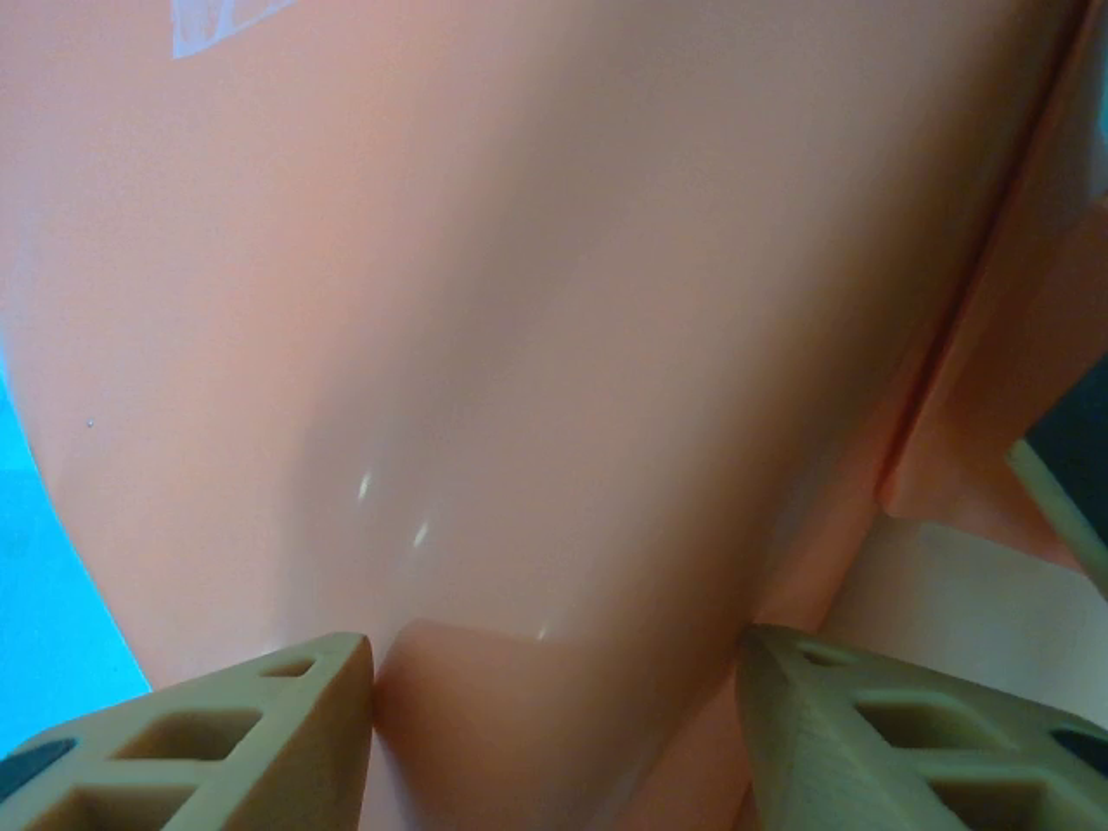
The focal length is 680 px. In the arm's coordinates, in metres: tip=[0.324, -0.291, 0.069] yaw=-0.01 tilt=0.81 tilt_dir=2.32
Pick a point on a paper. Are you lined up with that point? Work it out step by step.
Paper: pixel (572, 312)
Spot straight below the gripper: (552, 657)
Offset right in the image ≈ 0.013 m
Offset up in the image ≈ 0.045 m
Image right, in the arm's axes = (cos(yaw), sin(yaw)) = (cos(-0.01), sin(-0.01)) = (1.000, -0.010)
Image up, in the arm's axes = (-sin(yaw), cos(yaw)) = (0.010, 1.000)
Move = offset right * image right + offset up * image up = 0.013 * (1.000, -0.010) + 0.045 * (0.010, 1.000) = (0.013, 0.045) m
Goal = tip + move = (0.324, -0.291) + (0.013, 0.045) = (0.337, -0.246) m
Distance to move = sqrt(0.013^2 + 0.045^2) = 0.047 m
Lined up (within 0.02 m)? 0.047 >= 0.02, so no
